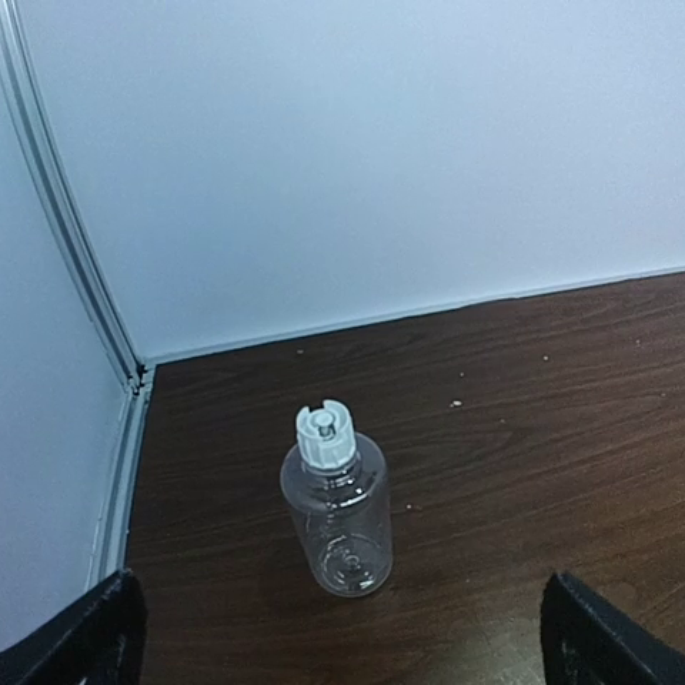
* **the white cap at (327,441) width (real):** 1.2 in
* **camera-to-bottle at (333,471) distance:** 10.5 in
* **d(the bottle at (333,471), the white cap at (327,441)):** 0.8 in
